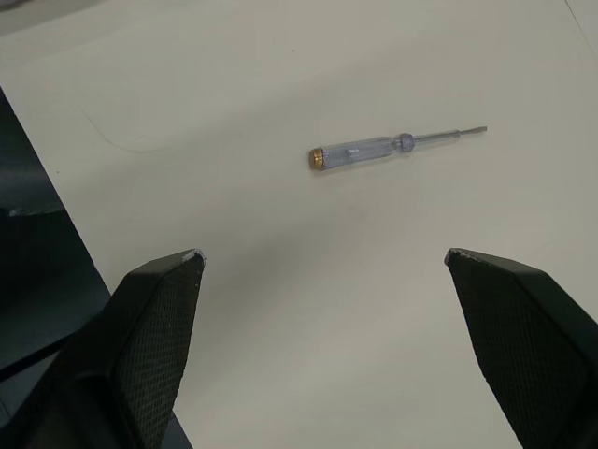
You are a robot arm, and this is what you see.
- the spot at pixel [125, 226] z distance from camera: 8 in.
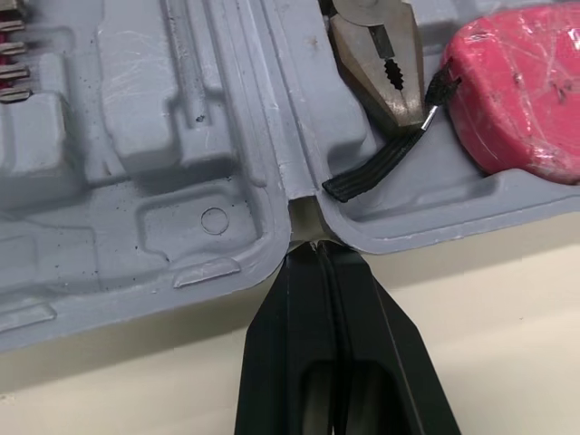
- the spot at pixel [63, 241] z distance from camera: 4 in.
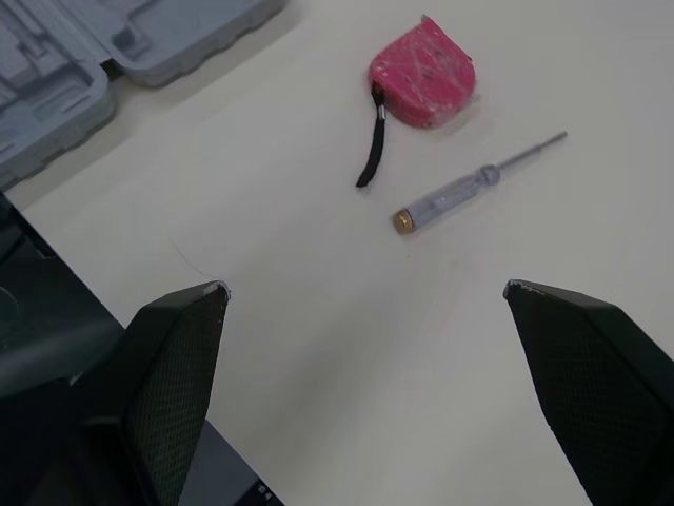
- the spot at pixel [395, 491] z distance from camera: 7 in.
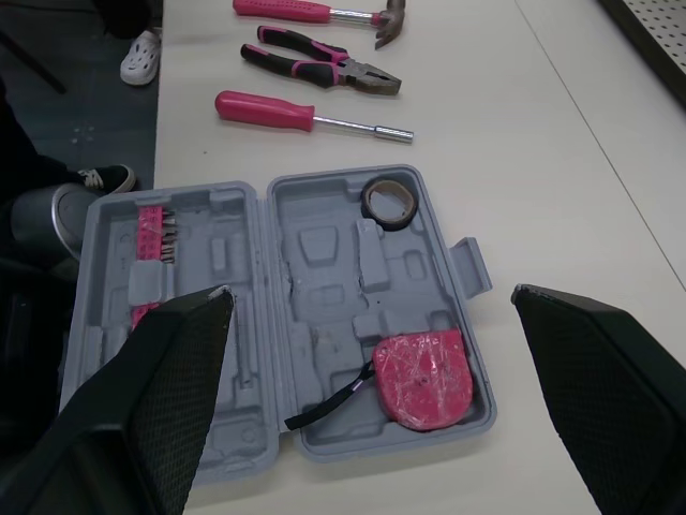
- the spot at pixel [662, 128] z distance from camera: 15 in.
